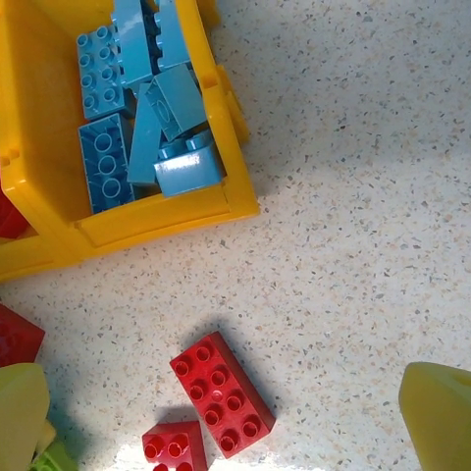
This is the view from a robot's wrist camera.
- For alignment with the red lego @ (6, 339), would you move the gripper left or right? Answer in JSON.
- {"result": "left"}
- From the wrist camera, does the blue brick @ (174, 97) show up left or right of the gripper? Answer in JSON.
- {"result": "left"}
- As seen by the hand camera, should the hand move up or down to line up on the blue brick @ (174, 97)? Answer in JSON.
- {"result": "up"}
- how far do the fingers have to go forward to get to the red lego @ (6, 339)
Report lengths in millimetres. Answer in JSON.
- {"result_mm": 143}
